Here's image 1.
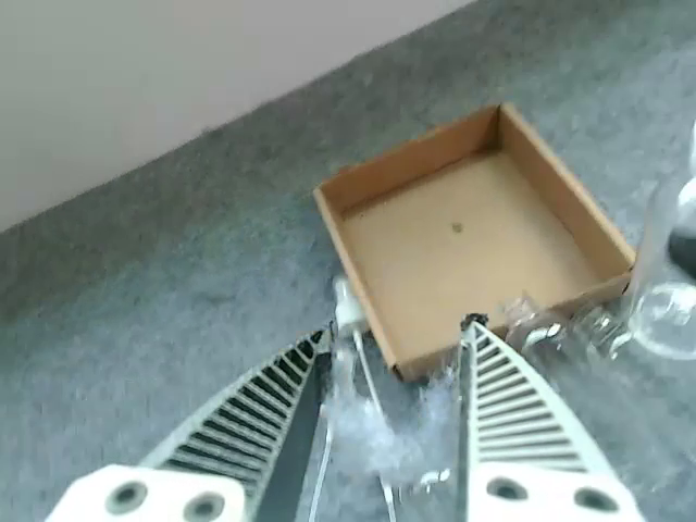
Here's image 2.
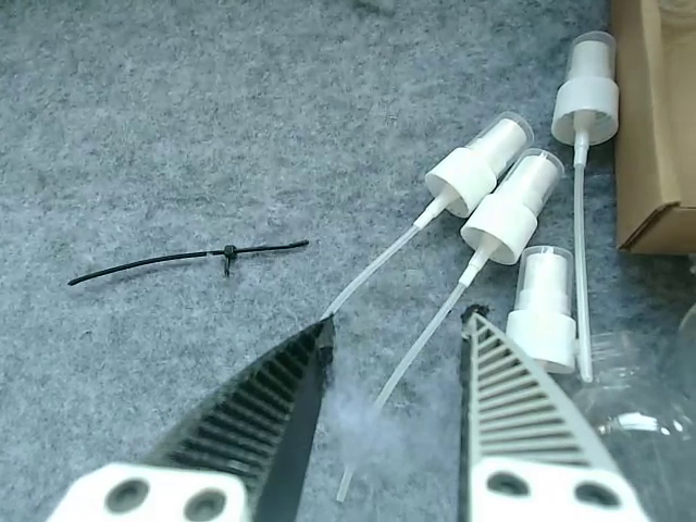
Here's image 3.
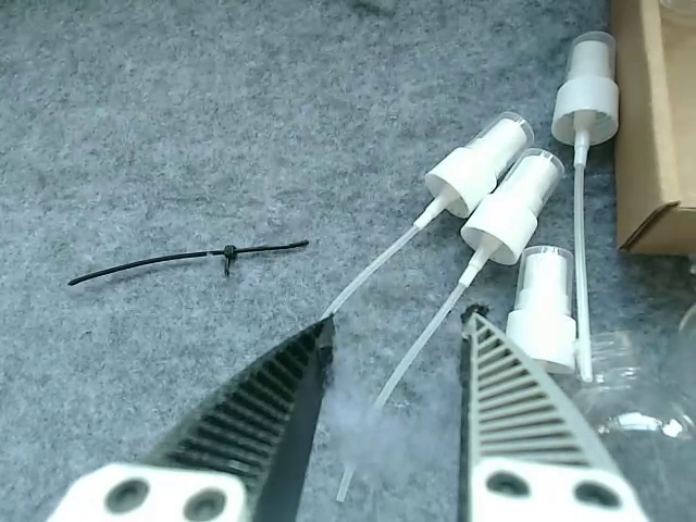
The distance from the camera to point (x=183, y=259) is 22 cm.
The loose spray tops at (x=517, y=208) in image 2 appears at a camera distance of 18 cm.
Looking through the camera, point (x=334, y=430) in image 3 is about 18 cm away.
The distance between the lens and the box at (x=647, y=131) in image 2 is 16 cm.
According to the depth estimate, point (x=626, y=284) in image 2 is 18 cm from the camera.
